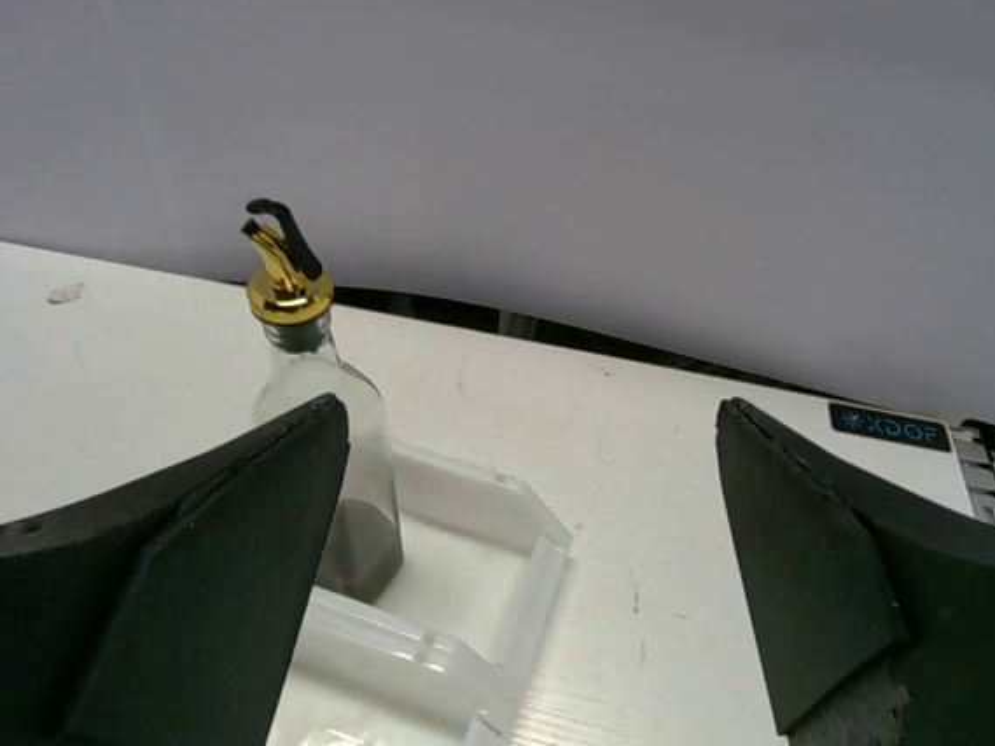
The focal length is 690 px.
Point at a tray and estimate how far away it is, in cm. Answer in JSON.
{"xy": [429, 666], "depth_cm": 37.1}
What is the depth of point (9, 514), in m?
0.483
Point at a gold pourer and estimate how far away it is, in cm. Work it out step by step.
Position in the image: (289, 292)
Opposite edges: (283, 205), (293, 323)
Span in the image = √((293 - 283)² + (323 - 205)²) = 118 px
Actual span ≈ 5.0 cm
Depth = focal length × actual span / span in the image = 690 × 5.0 / 118 = 29.2 cm
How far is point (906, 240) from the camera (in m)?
0.527
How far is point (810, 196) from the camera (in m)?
0.521
